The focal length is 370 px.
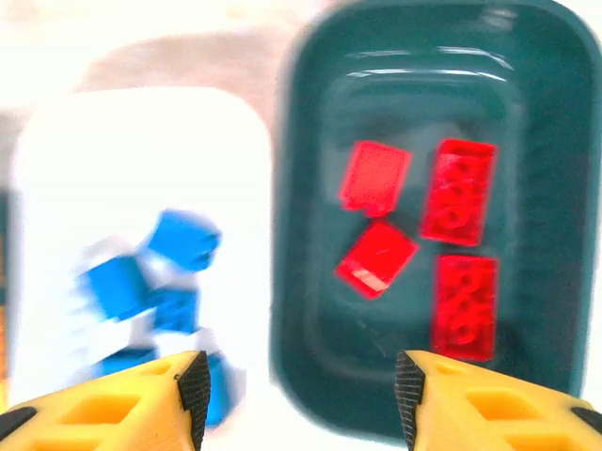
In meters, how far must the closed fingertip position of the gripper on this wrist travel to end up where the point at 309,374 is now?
0.16

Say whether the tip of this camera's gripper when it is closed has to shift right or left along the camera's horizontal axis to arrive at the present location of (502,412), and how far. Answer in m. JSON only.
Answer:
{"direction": "right", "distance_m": 0.038}

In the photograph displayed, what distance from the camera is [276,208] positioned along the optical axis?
20.9cm

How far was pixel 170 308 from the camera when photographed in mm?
265

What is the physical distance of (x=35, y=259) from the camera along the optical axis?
24.2cm

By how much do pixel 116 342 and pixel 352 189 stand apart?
0.729 ft

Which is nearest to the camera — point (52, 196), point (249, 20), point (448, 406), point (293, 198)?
point (448, 406)

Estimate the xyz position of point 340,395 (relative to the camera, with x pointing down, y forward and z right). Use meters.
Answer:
(0.106, 0.236, 0.025)

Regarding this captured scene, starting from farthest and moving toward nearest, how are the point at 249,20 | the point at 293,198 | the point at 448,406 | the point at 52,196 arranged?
the point at 249,20, the point at 52,196, the point at 293,198, the point at 448,406

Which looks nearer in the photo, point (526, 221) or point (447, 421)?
point (447, 421)

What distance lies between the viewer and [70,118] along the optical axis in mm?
239

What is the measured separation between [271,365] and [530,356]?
153 mm

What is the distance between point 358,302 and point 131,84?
0.25 meters

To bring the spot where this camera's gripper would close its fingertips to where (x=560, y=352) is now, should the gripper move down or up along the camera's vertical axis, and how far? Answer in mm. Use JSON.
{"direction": "down", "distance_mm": 29}

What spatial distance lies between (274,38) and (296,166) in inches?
4.61

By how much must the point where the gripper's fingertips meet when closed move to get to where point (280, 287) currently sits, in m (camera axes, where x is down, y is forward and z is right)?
(-0.002, 0.118, -0.012)

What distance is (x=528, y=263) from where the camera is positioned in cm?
22.9

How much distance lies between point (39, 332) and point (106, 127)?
147 mm

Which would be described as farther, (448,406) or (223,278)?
(223,278)

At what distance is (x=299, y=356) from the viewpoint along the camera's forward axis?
0.24 metres

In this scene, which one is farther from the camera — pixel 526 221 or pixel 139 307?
pixel 139 307

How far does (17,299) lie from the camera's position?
237mm

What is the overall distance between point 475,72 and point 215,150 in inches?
7.42

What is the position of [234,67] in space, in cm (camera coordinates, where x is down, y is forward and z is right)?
(-12.4, 28.2, -5.1)

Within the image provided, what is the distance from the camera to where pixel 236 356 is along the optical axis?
0.28m

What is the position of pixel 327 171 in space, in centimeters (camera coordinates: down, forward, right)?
(-4.2, 26.6, 1.9)

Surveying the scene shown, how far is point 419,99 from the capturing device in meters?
0.26
